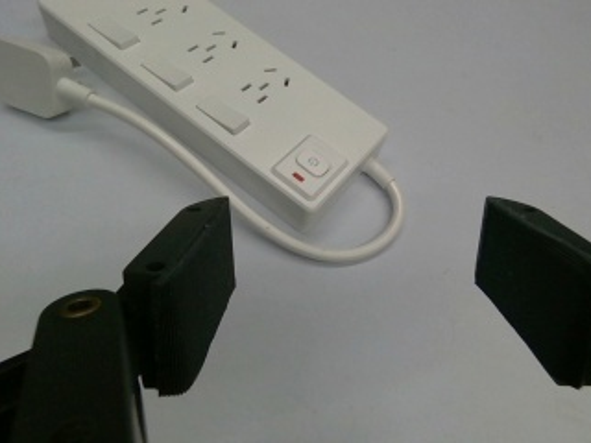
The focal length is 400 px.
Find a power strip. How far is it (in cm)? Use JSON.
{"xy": [274, 128], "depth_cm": 23.2}
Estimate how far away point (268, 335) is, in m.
0.197
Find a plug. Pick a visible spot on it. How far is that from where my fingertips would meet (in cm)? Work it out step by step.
Where the fingertips would meet: at (366, 228), depth: about 11.2 cm
Plug: at (26, 65), depth: about 20.6 cm
Ahead = object depth - fingertip depth = 20.6 - 11.2 = 9.4 cm
Right of the fingertips: about -16.8 cm
Down from the fingertips: about -8.3 cm
Straight-line distance = sqrt(ahead^2 + right^2 + down^2) = sqrt(9.4^2 + (-16.8)^2 + (-8.3)^2) = 21.0 cm
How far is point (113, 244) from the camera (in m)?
0.201
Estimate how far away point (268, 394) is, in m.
0.184
